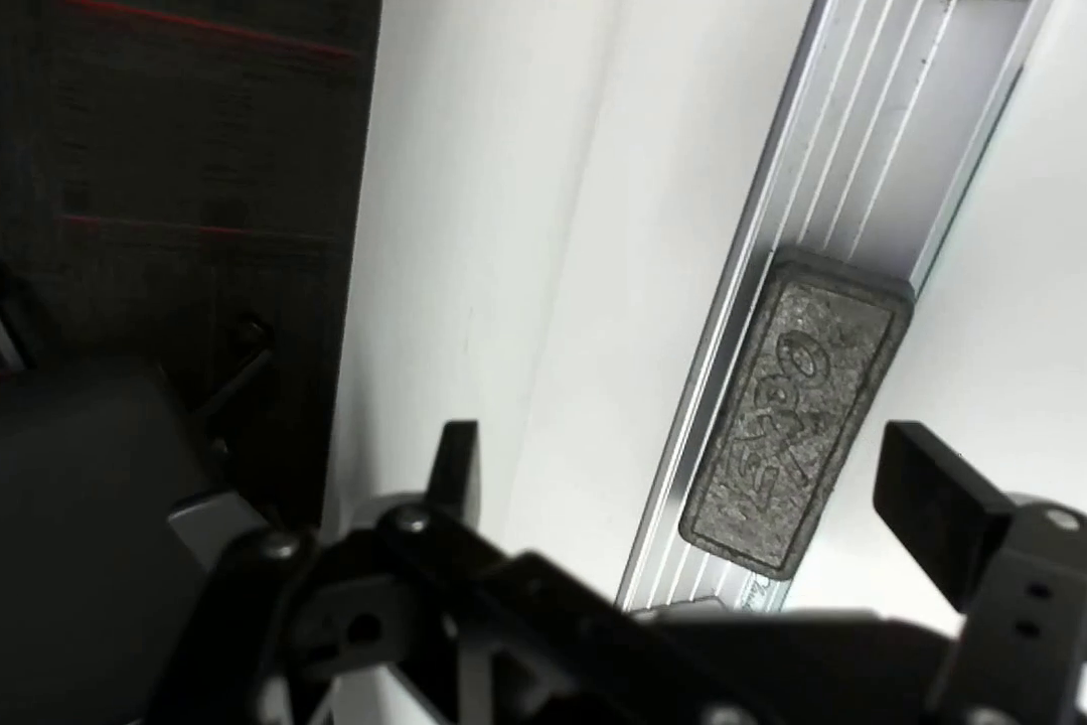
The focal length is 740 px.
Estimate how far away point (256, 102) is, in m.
1.109
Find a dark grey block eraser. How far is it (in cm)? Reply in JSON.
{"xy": [834, 310], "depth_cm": 25.6}
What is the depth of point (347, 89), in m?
1.147
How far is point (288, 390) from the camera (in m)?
1.317
